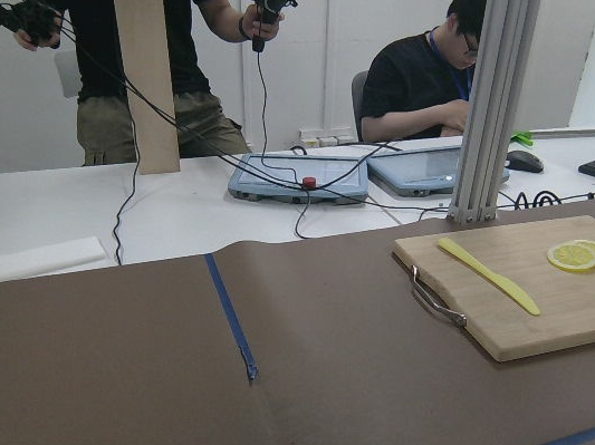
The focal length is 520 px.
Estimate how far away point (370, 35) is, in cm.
258.4
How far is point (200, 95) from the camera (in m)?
1.560
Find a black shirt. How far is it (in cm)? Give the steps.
Position in the image: (410, 78)
Edges: (402, 39), (417, 108)
Size in the image = √((417 − 402)² + (108 − 39)²) = 71 px
Actual size ≈ 23.7 cm
Distance from the camera = focal length × actual size / size in the image = 520 × 23.7 / 71 = 173.6 cm
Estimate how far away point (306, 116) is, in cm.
265.6
